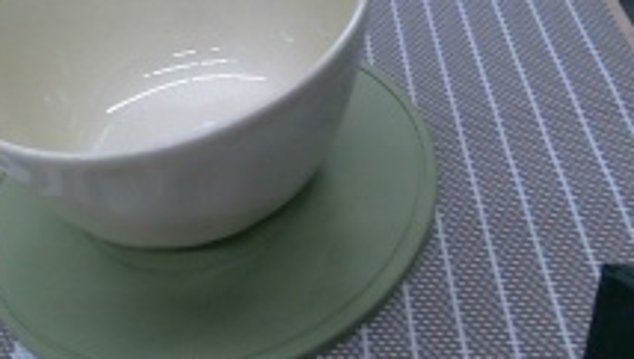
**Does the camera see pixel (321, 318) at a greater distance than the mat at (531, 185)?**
no

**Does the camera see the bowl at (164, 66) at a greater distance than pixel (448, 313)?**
yes

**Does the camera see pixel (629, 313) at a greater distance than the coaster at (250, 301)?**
no

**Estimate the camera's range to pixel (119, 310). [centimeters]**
18.7cm

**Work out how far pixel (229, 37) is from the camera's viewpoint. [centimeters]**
23.9cm

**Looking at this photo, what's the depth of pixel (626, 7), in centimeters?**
141.1cm

